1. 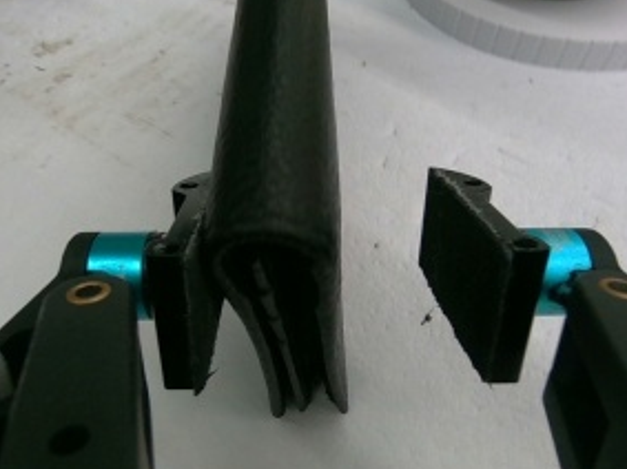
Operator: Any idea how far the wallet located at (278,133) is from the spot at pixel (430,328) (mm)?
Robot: 95
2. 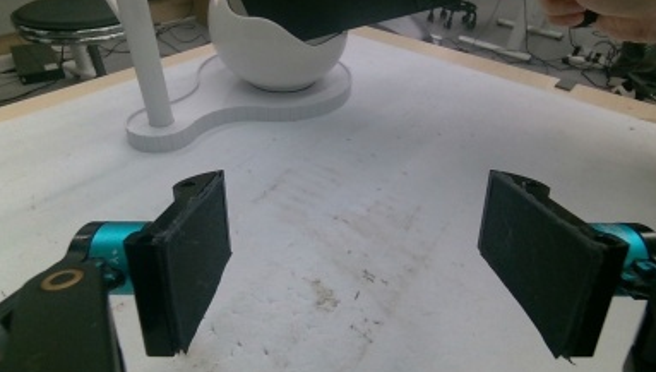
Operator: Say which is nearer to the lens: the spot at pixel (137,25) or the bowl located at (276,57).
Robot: spot at pixel (137,25)
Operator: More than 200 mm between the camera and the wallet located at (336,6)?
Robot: Yes.
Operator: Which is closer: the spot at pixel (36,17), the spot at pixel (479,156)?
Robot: spot at pixel (479,156)
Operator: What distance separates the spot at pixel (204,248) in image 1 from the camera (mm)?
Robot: 82
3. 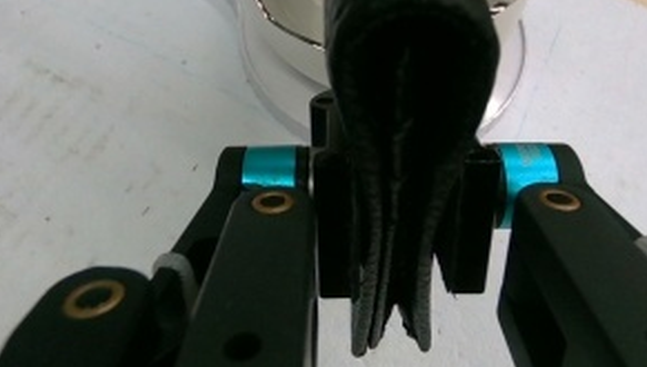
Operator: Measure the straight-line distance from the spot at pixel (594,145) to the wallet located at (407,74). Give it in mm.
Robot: 249
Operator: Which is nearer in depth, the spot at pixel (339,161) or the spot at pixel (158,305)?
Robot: spot at pixel (158,305)
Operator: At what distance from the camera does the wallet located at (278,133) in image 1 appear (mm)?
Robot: 85
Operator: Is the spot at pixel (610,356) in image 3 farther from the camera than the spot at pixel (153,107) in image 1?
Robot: No.
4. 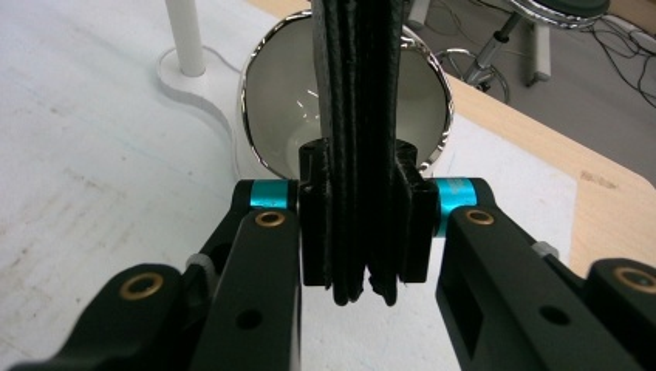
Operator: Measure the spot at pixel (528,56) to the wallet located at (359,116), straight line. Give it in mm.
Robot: 1863
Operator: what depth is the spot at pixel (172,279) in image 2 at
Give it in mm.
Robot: 74
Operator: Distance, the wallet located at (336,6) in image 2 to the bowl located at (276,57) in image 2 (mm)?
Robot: 67
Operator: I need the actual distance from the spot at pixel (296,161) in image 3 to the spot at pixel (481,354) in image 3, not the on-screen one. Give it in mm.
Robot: 168
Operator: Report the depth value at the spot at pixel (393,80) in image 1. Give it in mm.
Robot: 227
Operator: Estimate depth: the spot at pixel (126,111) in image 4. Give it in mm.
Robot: 270
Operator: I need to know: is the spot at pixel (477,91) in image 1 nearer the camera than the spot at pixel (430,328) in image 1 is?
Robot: No.
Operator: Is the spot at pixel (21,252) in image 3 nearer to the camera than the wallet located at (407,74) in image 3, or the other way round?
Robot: wallet located at (407,74) in image 3
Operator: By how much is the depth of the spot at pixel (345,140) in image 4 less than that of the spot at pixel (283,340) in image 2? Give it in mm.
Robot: 106
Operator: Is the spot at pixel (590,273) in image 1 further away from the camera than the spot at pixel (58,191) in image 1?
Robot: No.
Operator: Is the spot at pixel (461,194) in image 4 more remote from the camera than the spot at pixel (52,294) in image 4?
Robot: No.
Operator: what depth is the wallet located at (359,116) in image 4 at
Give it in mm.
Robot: 79
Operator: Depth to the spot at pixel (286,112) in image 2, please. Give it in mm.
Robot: 355
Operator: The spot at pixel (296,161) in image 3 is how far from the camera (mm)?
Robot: 94
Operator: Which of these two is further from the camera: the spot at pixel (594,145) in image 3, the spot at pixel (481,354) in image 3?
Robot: spot at pixel (594,145) in image 3
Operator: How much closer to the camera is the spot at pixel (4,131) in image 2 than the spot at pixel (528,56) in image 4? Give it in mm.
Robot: 1263
